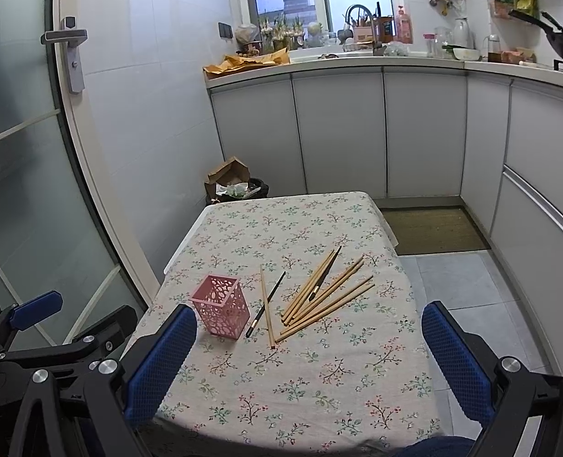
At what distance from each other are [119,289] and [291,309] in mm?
399

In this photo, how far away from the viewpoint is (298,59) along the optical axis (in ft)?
5.000

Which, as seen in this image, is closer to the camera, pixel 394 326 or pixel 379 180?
pixel 394 326

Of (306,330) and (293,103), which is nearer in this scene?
(306,330)

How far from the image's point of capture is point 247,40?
152.1cm

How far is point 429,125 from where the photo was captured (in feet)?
3.667

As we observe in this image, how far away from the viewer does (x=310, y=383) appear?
40.9 centimetres

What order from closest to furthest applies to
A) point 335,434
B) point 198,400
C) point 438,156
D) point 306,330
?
point 335,434 → point 198,400 → point 306,330 → point 438,156

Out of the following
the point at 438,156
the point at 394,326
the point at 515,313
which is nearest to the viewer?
the point at 394,326

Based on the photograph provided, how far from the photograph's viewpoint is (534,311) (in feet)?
1.914

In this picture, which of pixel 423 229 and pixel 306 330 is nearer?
pixel 306 330

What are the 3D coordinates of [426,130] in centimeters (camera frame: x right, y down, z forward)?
(67.0, -46.6, 113.3)

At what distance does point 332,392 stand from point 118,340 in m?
0.365

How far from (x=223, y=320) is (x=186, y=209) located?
69.6 centimetres

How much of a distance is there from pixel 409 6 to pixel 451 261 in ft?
5.186

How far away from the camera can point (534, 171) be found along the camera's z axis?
0.579 meters

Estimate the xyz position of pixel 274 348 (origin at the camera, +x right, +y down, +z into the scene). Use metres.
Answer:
(-0.016, 0.220, 0.487)

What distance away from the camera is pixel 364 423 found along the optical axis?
327mm

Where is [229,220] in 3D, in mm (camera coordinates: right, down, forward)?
(-175, -28, 933)

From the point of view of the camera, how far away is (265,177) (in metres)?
1.431

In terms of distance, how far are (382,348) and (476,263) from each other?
2.674 ft

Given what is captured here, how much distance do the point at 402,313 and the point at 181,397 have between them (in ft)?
1.453

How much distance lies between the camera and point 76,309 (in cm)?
43.5
